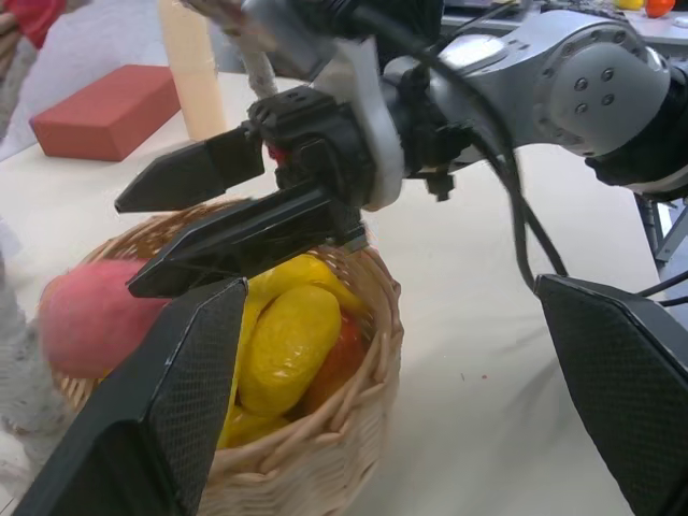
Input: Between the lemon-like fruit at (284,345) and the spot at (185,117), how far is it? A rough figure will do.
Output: ~0.49 m
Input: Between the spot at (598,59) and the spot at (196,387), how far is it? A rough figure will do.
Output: ~0.20 m
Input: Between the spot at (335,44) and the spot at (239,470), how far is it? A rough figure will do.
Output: ~0.15 m
